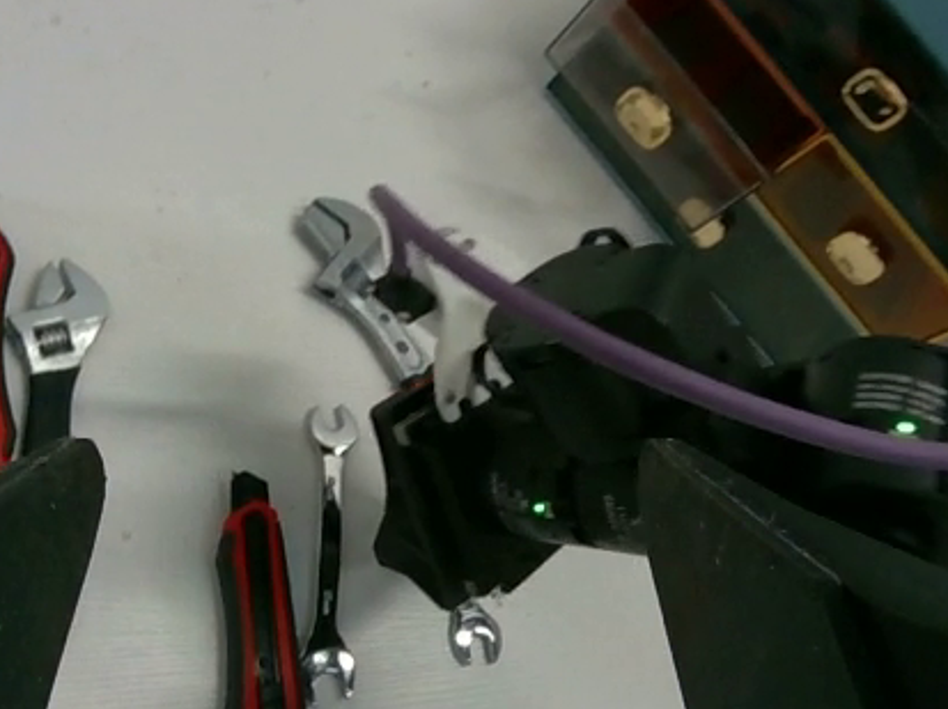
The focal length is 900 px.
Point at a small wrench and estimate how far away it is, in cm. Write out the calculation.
Location: (329, 657)
Endpoints: (328, 673), (330, 425)
Span in pixels = √((330 - 328)² + (673 - 425)²) = 248 px
True span ≈ 12.8 cm
Depth = focal length · true span / span in pixels = 900 · 12.8 / 248 = 46.5 cm
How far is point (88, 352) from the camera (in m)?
0.442
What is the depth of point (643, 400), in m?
0.276
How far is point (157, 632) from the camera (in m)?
0.404
